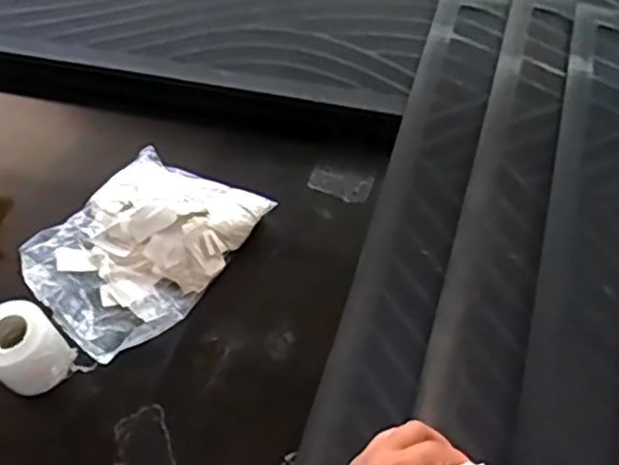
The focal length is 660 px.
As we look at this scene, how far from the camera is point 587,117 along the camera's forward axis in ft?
2.46

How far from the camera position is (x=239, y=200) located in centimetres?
74.3

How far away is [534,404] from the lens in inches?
22.86

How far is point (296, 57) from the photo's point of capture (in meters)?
0.87

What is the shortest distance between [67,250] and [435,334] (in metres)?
0.39

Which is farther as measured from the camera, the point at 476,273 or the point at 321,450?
the point at 476,273

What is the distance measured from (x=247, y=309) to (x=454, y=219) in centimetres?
23.8

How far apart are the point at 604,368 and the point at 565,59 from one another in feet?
1.40

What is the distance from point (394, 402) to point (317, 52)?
18.68 inches

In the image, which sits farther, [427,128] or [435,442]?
[427,128]

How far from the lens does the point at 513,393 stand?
0.60m

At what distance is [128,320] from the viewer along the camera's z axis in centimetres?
67.9

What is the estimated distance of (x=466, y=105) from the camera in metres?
0.78

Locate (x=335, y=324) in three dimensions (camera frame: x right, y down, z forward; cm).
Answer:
(2.7, 9.4, 67.6)

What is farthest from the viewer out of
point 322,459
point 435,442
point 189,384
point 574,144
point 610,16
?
point 610,16

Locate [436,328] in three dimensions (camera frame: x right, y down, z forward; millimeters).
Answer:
(124, 94, 642)

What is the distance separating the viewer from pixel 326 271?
27.68 inches

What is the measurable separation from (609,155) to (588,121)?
0.194ft

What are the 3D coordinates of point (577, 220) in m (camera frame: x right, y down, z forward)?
(0.286, -0.013, 0.694)

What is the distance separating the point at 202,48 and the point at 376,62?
235 mm

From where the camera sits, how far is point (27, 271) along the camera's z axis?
0.67 m

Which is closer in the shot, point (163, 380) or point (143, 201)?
point (163, 380)

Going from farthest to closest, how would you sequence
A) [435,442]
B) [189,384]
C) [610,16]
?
[610,16]
[189,384]
[435,442]
